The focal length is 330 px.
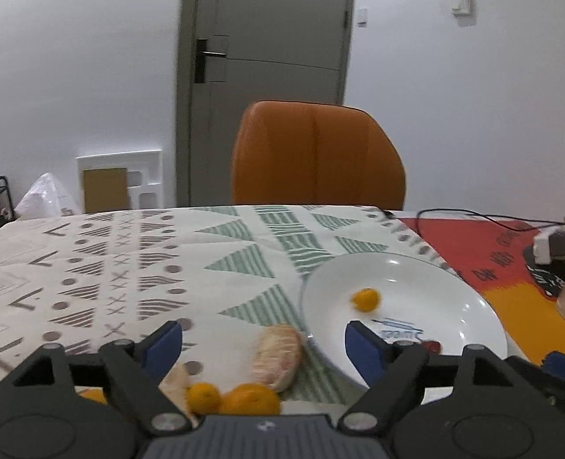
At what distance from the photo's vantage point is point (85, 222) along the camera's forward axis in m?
0.435

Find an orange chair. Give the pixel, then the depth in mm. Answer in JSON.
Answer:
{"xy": [316, 157], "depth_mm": 823}

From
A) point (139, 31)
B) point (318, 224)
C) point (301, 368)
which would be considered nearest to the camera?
point (301, 368)

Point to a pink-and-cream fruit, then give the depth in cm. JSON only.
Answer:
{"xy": [278, 357], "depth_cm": 24.2}

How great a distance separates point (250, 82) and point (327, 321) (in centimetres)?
151.3

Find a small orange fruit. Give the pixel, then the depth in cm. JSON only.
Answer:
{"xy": [366, 299], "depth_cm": 31.3}

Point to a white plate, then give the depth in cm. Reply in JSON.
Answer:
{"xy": [466, 302], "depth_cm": 30.8}

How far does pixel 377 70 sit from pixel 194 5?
93.1 cm

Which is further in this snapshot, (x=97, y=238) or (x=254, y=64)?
(x=254, y=64)

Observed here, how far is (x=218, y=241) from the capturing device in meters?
0.419

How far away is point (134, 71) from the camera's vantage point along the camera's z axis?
1.340 m

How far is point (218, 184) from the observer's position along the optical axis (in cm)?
172.3

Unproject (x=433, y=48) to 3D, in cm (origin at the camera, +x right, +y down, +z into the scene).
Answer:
(57.3, -68.6, 99.7)

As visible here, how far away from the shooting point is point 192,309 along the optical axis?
29.5cm

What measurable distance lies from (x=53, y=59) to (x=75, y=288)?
1.548m

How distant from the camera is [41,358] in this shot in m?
0.071

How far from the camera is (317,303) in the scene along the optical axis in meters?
0.290

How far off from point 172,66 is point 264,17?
52.4 centimetres

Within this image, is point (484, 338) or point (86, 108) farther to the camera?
point (86, 108)

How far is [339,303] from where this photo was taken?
0.315 m

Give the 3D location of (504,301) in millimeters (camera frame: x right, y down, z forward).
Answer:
(313, 95, 373)
